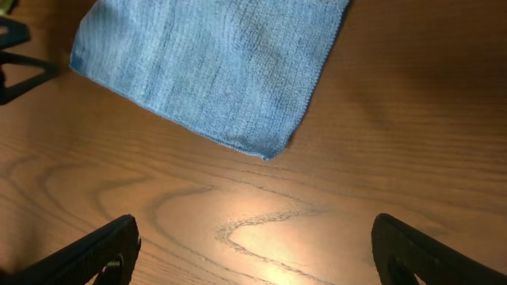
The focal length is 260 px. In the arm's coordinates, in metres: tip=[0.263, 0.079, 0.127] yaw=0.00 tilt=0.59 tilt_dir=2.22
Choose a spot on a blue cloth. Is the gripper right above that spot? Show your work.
Blue cloth: at (214, 62)
Going straight down, the gripper lands at: (312, 186)
Gap right in the image ≈ -0.099 m
Gap up in the image ≈ 0.121 m
Image right, in the arm's axes = (cos(yaw), sin(yaw)) = (cos(0.00), sin(0.00)) = (1.000, 0.000)
Image up, in the arm's axes = (-sin(yaw), cos(yaw)) = (0.000, 1.000)
Move = gap right × image right + gap up × image up = -0.099 × (1.000, 0.000) + 0.121 × (0.000, 1.000) = (-0.099, 0.121) m
Target = tip + move = (0.263, 0.079) + (-0.099, 0.121) = (0.164, 0.200) m
Distance to move = √((-0.099)² + 0.121²) = 0.156 m
Lined up (within 0.02 m)? 0.156 ≥ 0.02, so no
